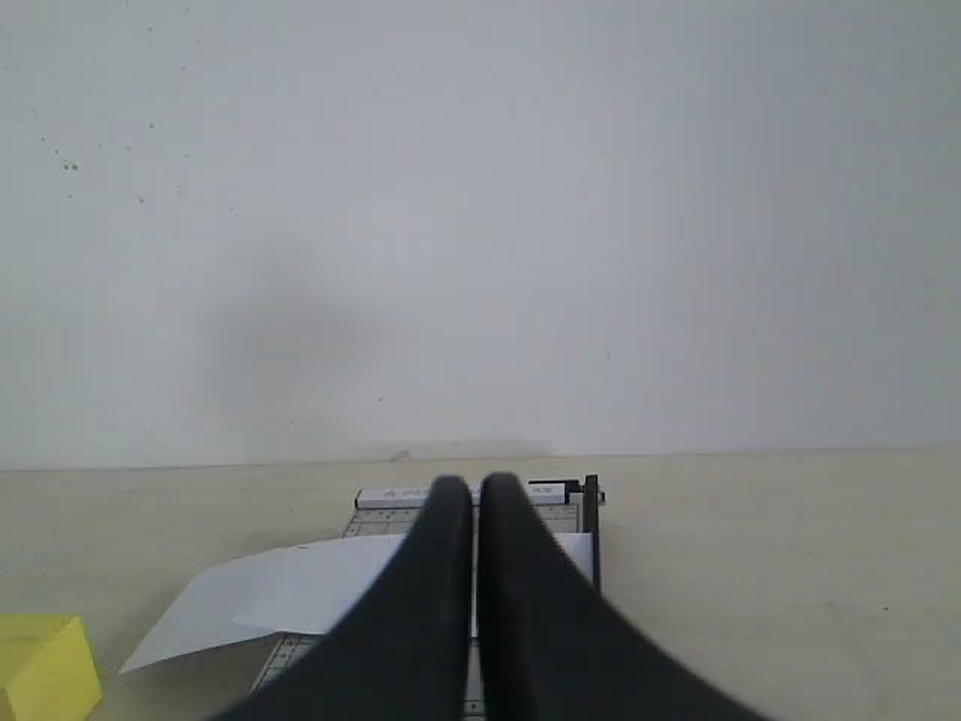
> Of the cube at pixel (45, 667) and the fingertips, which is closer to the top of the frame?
The fingertips.
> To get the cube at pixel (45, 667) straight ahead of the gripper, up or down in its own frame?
Down.
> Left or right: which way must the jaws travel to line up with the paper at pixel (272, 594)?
Left.
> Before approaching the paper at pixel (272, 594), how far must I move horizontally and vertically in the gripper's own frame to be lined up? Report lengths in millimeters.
Left: 128 mm, down: 254 mm.
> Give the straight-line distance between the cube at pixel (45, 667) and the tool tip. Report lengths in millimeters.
About 414 mm.
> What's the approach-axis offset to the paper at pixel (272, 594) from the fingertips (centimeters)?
About 28.9 cm.
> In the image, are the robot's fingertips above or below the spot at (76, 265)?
Below.
